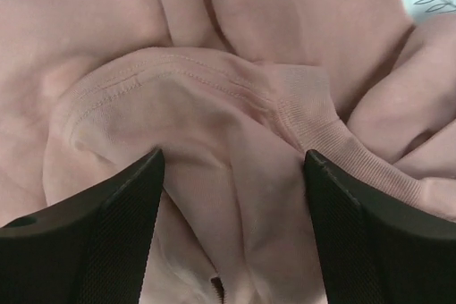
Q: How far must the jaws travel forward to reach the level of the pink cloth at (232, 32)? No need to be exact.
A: 4 centimeters.
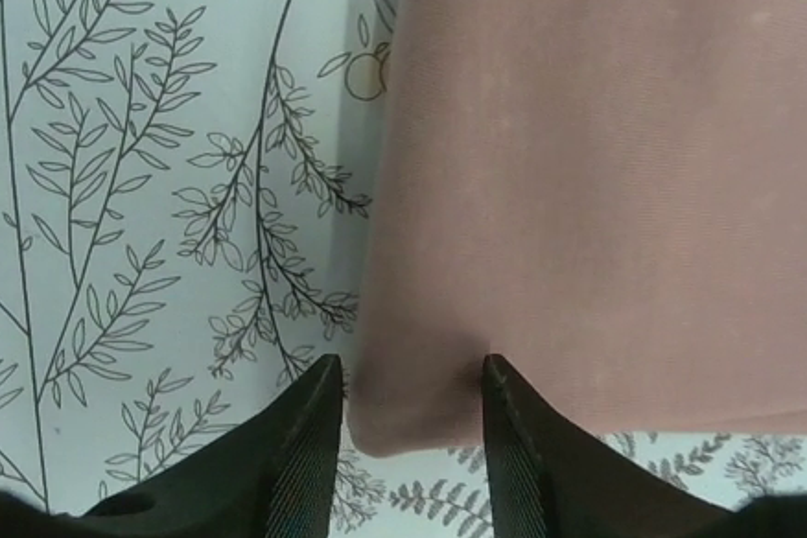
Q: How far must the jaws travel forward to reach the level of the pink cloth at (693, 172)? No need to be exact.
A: 4 centimeters.
